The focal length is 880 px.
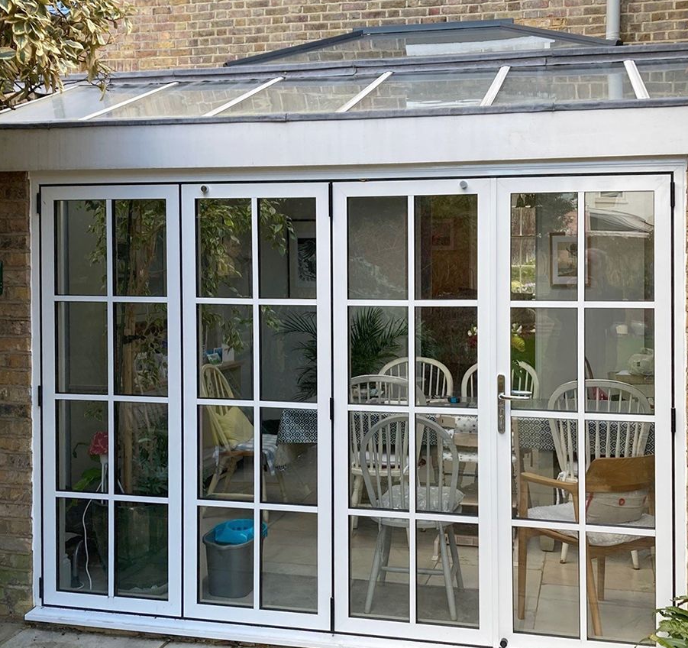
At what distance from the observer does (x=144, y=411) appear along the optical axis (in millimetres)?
4417

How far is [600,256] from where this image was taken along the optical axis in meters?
3.79

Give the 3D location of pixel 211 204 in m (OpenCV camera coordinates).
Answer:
(-0.64, -0.58, 4.27)

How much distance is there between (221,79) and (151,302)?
165 centimetres

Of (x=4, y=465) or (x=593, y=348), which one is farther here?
(x=4, y=465)

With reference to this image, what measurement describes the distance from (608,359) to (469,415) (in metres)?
0.67

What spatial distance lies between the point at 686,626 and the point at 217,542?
7.14 feet

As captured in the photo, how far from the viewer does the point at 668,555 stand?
373cm

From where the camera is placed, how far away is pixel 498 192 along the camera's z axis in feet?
12.7

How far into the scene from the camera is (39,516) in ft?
14.8

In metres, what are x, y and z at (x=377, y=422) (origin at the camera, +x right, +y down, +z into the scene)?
(0.16, 0.46, 4.10)

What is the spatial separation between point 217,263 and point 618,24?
13.2ft

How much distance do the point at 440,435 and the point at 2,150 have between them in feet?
8.35

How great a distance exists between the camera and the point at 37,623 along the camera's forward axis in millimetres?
4469

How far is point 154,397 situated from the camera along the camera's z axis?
4.39 m

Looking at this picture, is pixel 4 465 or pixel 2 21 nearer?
pixel 2 21

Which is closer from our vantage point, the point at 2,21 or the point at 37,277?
the point at 2,21

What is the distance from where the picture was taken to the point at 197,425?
14.2 feet

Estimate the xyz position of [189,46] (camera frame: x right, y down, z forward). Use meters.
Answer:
(-1.29, -2.32, 7.38)

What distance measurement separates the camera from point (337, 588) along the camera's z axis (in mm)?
4123

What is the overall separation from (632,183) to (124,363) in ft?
8.42
